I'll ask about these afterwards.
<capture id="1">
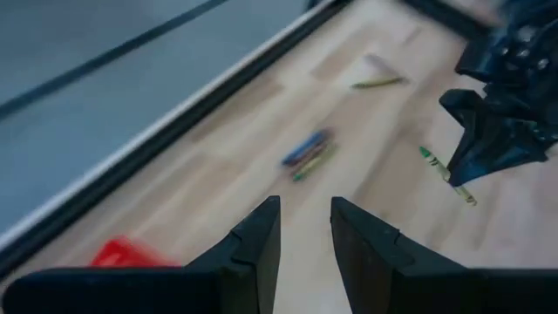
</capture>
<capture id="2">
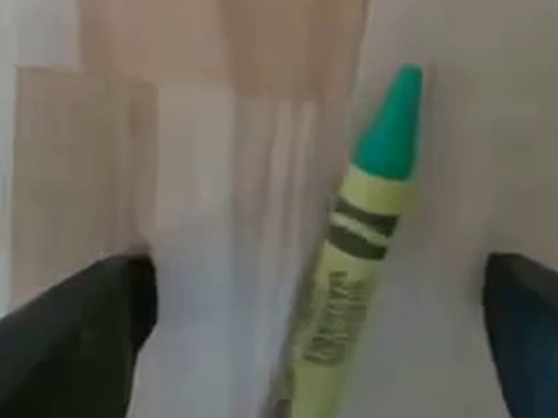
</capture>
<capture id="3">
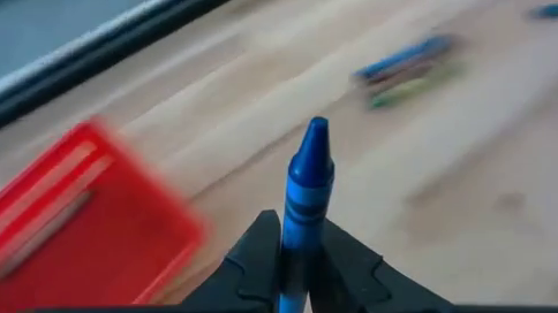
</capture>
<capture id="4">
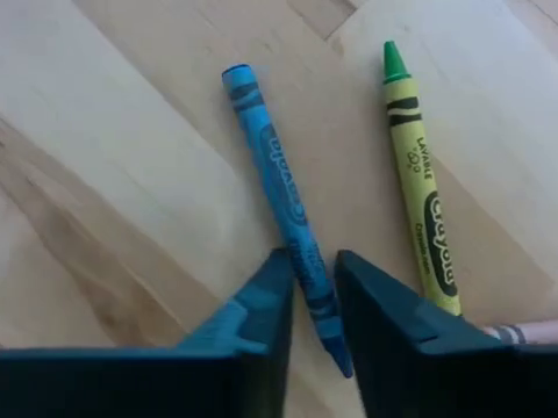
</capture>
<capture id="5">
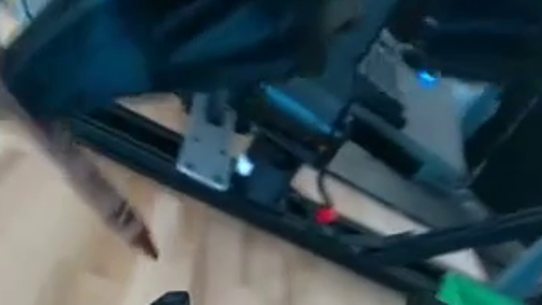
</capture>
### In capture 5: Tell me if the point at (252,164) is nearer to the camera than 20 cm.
No

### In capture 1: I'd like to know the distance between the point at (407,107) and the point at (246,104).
27.3 cm

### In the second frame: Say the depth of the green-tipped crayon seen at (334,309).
10.1 cm

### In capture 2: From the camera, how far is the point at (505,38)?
9.1 cm

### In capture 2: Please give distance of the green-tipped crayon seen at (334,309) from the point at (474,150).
2.7 cm

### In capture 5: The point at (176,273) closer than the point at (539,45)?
No

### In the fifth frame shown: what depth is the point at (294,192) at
61.4 cm

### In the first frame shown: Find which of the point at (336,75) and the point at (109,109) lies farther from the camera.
The point at (109,109)

